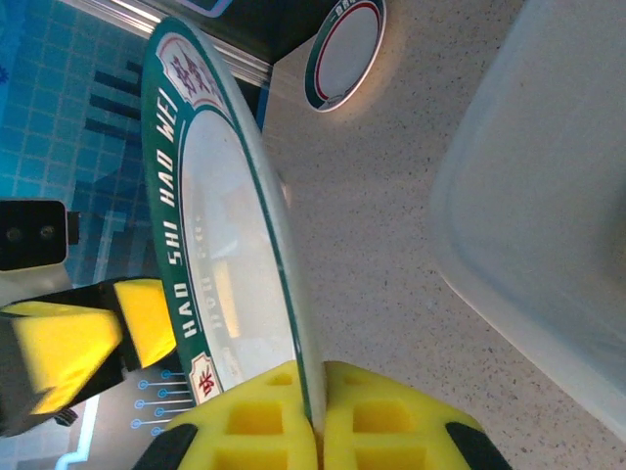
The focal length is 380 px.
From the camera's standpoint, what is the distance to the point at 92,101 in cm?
64.4

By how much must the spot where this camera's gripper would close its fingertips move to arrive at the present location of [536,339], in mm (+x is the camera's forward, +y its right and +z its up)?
(33, 72, 1)

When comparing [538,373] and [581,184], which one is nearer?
[581,184]

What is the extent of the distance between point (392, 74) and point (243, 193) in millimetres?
407

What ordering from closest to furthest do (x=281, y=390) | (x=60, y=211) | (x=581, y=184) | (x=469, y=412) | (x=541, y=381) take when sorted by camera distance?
(x=281, y=390) < (x=581, y=184) < (x=60, y=211) < (x=541, y=381) < (x=469, y=412)

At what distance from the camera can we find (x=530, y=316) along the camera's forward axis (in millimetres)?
130

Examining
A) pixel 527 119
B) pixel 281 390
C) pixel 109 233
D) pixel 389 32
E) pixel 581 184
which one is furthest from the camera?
pixel 109 233

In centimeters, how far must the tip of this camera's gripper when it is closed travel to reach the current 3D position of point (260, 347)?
6.7

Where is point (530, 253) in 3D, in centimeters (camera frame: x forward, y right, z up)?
(18.7, 10.6, -0.7)

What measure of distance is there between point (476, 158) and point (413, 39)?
0.364 m

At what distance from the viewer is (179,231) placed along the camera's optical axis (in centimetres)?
18.3

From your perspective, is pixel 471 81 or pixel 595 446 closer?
pixel 595 446

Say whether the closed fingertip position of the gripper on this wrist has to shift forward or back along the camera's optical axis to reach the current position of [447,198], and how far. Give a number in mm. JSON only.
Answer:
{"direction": "forward", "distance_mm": 72}

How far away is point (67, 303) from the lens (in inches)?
9.00

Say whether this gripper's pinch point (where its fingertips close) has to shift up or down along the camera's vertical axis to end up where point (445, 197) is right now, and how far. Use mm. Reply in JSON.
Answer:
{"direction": "up", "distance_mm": 53}

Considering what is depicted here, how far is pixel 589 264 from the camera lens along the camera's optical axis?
22.3 cm

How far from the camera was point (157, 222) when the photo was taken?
19.0 cm

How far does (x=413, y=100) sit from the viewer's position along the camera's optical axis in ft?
1.442

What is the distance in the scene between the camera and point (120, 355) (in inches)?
9.60

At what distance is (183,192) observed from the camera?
17.1 centimetres

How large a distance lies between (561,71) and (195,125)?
0.150 metres

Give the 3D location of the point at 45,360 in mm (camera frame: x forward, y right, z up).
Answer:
(168, -119, -54)

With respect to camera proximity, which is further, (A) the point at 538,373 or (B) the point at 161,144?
(A) the point at 538,373

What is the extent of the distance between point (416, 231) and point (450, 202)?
0.246m

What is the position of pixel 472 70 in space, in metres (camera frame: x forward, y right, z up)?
(0.379, 0.158, 0.169)

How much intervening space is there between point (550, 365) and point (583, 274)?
0.126 metres

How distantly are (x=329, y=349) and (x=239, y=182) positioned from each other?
39.0 cm
